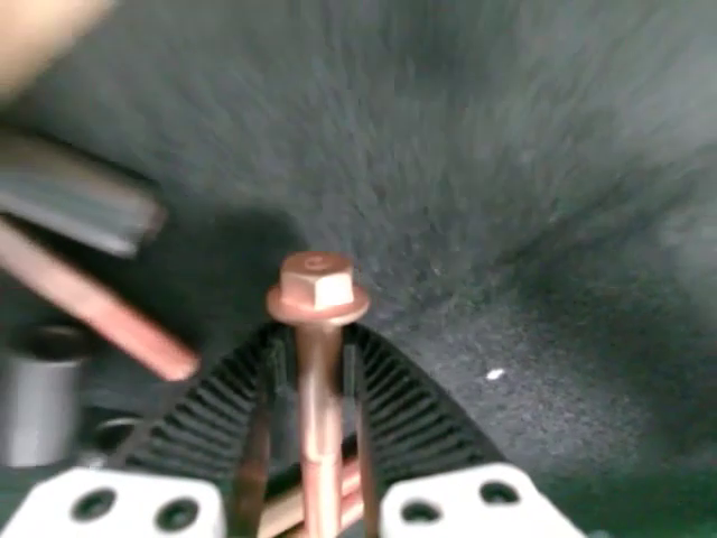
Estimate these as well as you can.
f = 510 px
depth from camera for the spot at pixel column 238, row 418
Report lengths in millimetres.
90

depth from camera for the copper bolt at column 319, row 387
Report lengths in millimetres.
120

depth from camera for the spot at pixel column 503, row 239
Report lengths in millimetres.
126

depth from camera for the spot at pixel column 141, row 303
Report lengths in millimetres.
134

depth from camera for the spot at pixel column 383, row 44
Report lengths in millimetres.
107

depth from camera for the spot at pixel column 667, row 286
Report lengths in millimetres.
129

